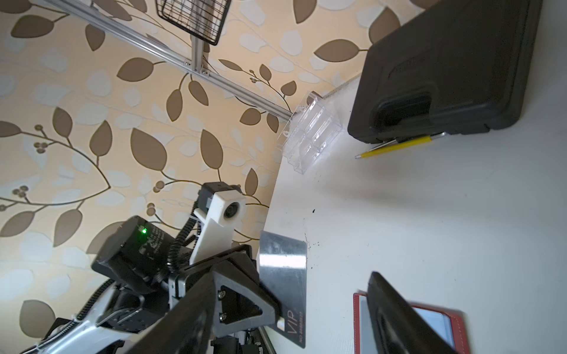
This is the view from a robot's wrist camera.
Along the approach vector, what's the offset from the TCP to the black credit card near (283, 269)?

6.9 cm

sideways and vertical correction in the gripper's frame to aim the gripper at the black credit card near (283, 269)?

Left by 0.5 cm, down by 7.4 cm

